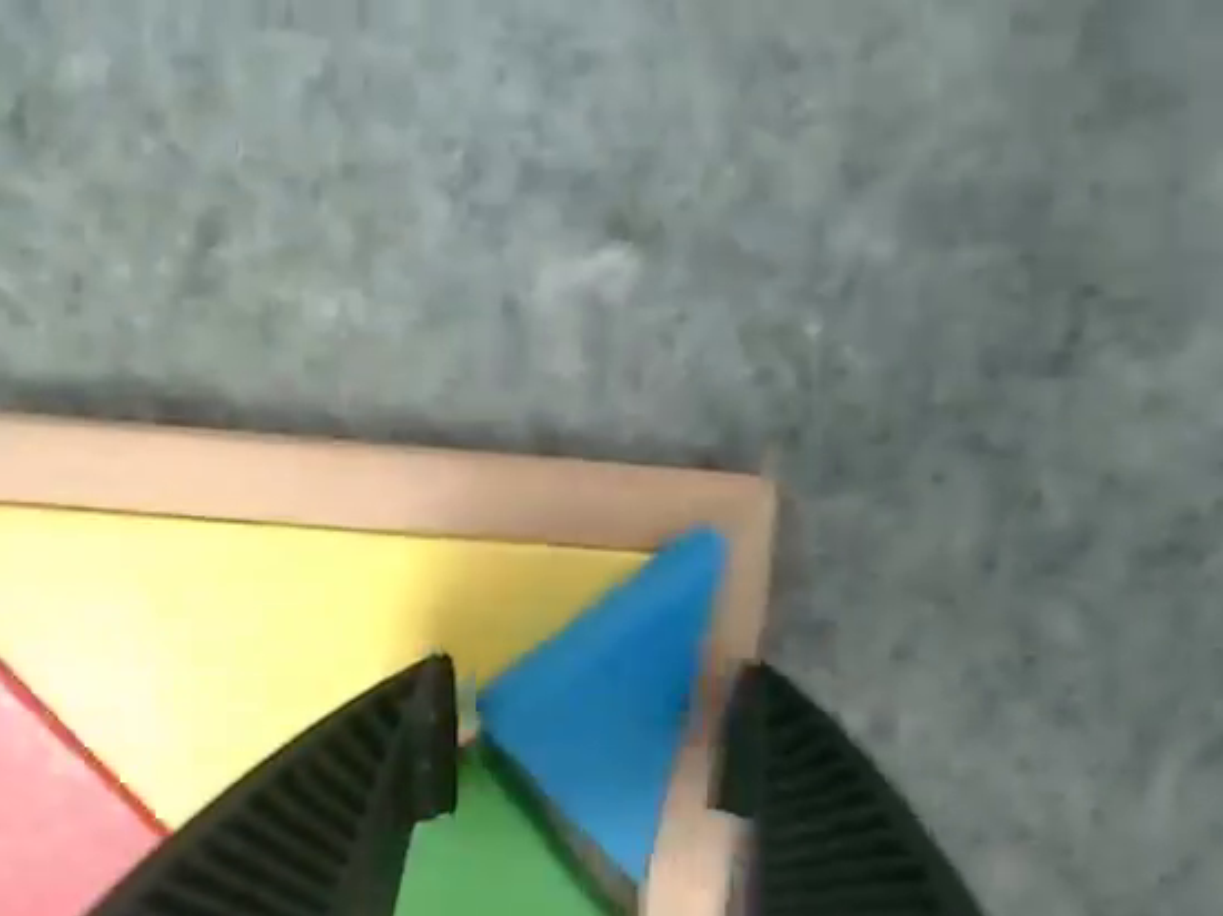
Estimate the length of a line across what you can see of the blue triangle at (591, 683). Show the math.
Physical span ≈ 2.2 cm
Edges: (516, 663), (688, 710)
Span in pixels = √((688 - 516)² + (710 - 663)²) = 178 px
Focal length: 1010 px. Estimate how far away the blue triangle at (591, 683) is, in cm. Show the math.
Distance = focal length · physical span / span in pixels = 1010 · 2.2 / 178 = 12.5 cm
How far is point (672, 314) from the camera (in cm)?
12.7
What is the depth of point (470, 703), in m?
0.13
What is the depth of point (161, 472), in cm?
12.3
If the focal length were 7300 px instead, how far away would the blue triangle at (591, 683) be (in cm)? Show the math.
Distance = focal length · physical span / span in pixels = 7300 · 2.2 / 178 = 90.2 cm
